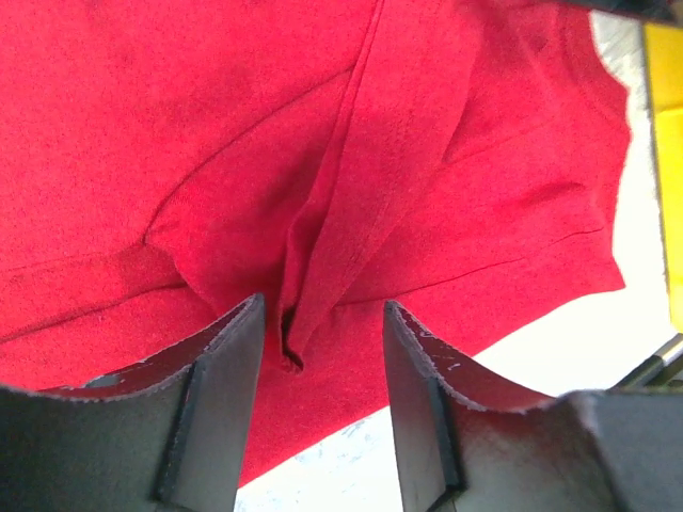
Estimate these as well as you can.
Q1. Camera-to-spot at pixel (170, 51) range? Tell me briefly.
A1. About 143 mm from the camera.

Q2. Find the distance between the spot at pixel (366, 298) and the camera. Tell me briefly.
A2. 199 mm from the camera.

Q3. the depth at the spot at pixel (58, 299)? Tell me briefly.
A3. Close to 148 mm.

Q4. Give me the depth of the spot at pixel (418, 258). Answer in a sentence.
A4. The depth is 206 mm.

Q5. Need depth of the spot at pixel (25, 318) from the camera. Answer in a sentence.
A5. I'd say 145 mm.

